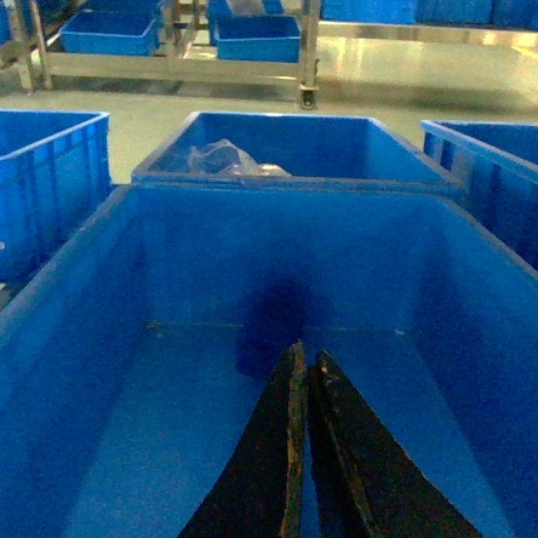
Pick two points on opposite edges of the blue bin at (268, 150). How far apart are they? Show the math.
Real size ≈ 33.8 cm
Endpoints: (160, 146), (426, 158)
Size in the image = √((426 − 160)² + (158 − 146)²) = 266 px
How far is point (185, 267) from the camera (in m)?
0.511
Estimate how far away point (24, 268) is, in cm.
63.0
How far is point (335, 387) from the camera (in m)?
0.086
